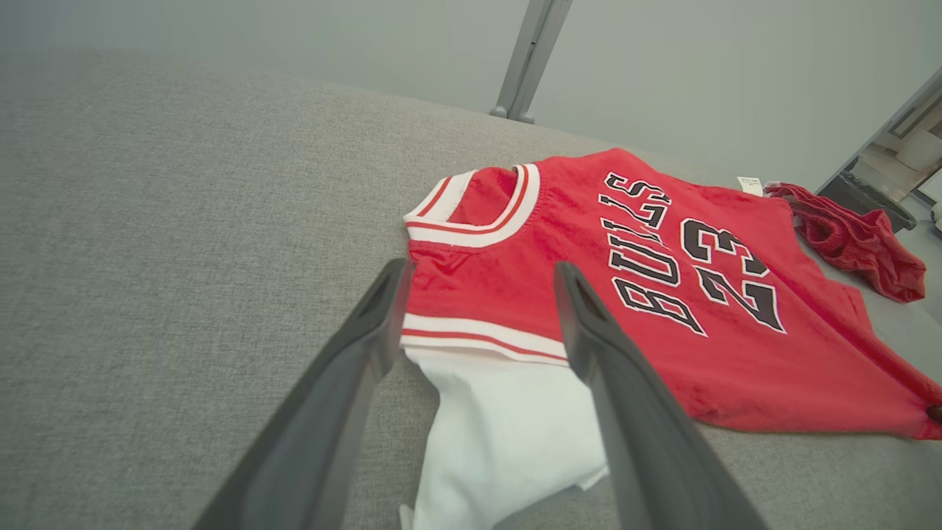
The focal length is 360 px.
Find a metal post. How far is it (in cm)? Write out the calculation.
Pixel: (530, 59)
Edge pixels: (513, 51), (547, 62)
Span in the image = √((547 - 513)² + (62 - 51)²) = 36 px
True span ≈ 7.6 cm
Depth = focal length · true span / span in the image = 360 · 7.6 / 36 = 76.0 cm
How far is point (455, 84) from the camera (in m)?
0.750
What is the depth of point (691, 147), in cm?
94.1
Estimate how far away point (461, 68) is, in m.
0.728
